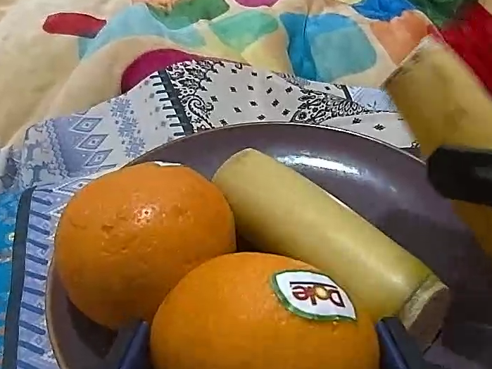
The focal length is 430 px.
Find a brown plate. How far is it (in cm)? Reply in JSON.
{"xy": [369, 175], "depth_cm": 22.3}
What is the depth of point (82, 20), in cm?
49.5
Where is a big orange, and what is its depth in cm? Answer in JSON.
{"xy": [139, 226], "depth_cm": 12.8}
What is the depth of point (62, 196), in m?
0.221
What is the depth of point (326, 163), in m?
0.231
